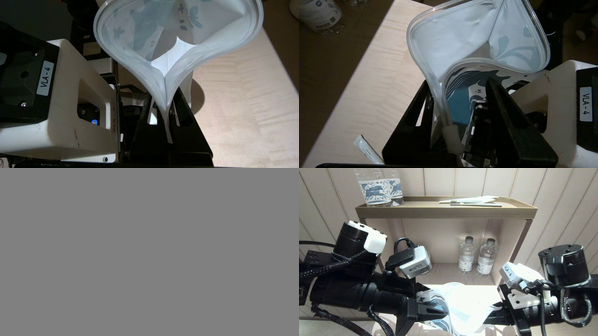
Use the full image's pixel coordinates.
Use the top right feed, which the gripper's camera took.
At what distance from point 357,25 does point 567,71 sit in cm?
40.1

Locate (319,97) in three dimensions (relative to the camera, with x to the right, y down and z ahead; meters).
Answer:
(-0.240, 0.022, 0.279)

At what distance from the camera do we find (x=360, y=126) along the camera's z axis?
270 millimetres

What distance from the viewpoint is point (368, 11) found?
0.348 m

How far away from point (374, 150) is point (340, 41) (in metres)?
0.236

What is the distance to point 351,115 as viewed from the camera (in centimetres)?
27.4

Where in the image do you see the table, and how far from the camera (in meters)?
[376,77], 0.301 meters

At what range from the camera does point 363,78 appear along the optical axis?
29.8cm

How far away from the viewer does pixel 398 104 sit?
28.8 centimetres

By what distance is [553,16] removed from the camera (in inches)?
16.68

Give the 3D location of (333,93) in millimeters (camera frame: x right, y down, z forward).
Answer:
(-218, 14, 284)

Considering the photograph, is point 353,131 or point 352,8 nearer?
point 353,131

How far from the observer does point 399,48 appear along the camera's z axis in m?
0.326

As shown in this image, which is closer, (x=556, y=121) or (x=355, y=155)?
(x=556, y=121)

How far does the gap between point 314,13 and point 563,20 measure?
23.03 inches

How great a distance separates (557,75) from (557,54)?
1.033ft

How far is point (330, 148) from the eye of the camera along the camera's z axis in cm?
25.4

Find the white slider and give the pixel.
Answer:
[450, 137]

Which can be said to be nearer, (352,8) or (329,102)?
(329,102)
